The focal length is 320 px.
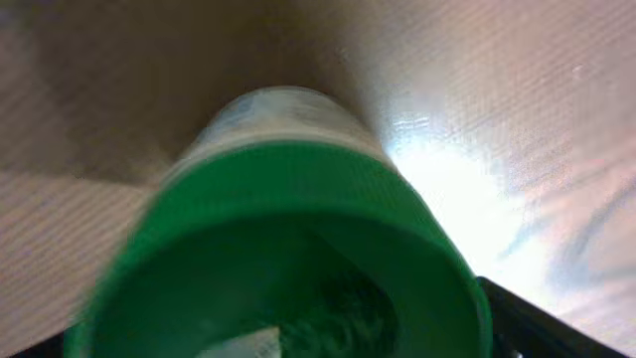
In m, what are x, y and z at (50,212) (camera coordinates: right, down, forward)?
(-0.104, 0.013, 0.123)

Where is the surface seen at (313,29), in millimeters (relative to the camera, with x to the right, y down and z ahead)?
(-2, -50, 107)

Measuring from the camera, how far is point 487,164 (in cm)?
13.6

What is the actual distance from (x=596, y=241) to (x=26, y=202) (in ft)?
0.835

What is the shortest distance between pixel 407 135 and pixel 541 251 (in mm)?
98

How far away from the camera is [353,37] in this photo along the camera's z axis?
11.0 centimetres

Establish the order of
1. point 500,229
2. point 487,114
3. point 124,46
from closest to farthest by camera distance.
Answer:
1. point 124,46
2. point 487,114
3. point 500,229

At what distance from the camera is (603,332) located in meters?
0.192

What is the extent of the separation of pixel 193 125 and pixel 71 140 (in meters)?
0.043

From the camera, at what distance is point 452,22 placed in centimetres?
11.1

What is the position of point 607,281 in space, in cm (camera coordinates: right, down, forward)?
(15.7, 5.6, 17.5)

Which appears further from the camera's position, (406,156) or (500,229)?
(500,229)

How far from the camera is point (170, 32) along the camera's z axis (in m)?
0.103

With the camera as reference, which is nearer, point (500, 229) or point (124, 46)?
point (124, 46)

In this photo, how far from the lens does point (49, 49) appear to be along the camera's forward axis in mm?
101

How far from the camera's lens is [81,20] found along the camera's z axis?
9.9cm

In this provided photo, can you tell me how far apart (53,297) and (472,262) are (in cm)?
19.1

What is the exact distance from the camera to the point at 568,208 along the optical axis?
0.151m

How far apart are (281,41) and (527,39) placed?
0.292 ft

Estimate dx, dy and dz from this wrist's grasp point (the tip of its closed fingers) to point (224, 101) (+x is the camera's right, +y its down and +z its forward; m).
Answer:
(-0.033, -0.061, 0.018)

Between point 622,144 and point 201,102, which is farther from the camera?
point 622,144

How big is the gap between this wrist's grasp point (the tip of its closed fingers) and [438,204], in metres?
0.073

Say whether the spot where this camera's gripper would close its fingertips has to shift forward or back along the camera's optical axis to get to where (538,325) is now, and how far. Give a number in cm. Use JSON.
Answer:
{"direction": "back", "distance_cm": 3.0}

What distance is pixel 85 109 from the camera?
0.359 ft

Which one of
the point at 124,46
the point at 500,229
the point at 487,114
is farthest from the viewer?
the point at 500,229

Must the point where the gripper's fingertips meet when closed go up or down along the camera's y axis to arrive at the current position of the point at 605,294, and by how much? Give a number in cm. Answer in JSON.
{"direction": "down", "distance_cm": 3.1}
